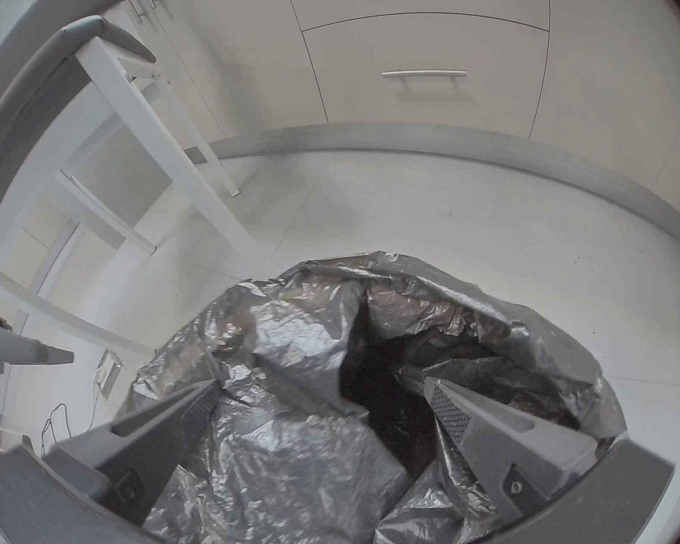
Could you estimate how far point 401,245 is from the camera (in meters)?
0.392

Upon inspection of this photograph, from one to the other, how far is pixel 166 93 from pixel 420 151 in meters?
0.624

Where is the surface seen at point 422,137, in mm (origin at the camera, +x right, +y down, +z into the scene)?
(210, -328, 479)

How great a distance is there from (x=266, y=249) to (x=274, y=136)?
0.418 meters

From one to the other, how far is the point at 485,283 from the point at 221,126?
81.0cm

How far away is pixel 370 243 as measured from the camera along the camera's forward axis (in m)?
0.407

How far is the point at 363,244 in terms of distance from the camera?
0.409 metres

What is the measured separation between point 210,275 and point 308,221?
0.825ft

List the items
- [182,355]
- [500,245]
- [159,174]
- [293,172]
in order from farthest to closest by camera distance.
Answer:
[159,174] → [293,172] → [500,245] → [182,355]

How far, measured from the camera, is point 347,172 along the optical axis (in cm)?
53.7

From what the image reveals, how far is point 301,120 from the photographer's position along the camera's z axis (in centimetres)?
49.3

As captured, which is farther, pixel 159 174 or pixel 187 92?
pixel 159 174

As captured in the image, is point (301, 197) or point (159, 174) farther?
point (159, 174)

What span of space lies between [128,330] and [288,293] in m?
0.636

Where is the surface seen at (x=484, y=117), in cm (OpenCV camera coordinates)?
(29.5, -30.3, 34.3)

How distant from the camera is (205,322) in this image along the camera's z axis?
0.277 feet

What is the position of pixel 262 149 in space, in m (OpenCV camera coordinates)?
(-0.263, -0.433, 0.682)

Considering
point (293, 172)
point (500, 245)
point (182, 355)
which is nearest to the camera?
point (182, 355)

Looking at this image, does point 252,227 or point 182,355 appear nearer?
point 182,355

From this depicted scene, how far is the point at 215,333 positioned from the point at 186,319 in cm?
44.0

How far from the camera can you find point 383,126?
1.588ft

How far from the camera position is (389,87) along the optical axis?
0.363 m

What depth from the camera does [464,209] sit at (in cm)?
41.0
